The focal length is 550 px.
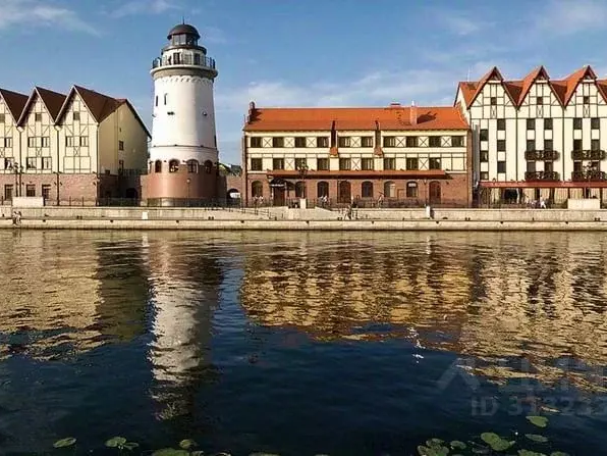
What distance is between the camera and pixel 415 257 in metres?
32.2

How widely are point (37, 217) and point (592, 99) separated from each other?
64583 mm

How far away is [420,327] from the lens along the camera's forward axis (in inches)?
599

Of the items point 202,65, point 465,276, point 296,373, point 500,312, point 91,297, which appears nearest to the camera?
point 296,373

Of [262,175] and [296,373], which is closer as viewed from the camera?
[296,373]

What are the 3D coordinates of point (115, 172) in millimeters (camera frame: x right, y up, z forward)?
(-25078, 7349, 74818)

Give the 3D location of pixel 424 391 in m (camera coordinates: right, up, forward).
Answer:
(2.29, -3.09, 10.41)

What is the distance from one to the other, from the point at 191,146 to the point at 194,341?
176 feet

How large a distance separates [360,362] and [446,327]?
3.90m

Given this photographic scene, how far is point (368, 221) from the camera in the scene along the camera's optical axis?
54.5 meters

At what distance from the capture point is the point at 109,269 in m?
27.3

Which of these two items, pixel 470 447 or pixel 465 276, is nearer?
pixel 470 447

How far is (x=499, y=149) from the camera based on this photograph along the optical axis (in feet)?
219

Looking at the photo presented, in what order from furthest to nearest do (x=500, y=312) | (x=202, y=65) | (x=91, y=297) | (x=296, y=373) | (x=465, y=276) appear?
(x=202, y=65) > (x=465, y=276) > (x=91, y=297) > (x=500, y=312) > (x=296, y=373)

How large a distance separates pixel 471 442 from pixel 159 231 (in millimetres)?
49823

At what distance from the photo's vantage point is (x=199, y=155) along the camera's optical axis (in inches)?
2584

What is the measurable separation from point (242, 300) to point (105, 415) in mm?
10151

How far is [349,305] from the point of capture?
18.3m

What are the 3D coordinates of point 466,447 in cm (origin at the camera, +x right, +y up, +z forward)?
(240, -321, 803)

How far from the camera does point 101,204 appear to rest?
64.9 meters

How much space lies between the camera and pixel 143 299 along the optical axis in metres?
19.8

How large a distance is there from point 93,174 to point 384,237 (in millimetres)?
40315

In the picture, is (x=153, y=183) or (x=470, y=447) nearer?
(x=470, y=447)
